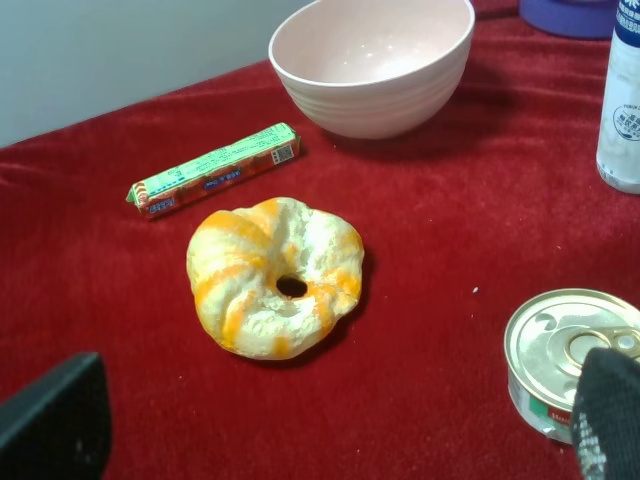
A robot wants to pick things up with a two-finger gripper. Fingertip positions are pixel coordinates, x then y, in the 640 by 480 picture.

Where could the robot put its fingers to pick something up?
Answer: [[218, 146], [249, 194]]

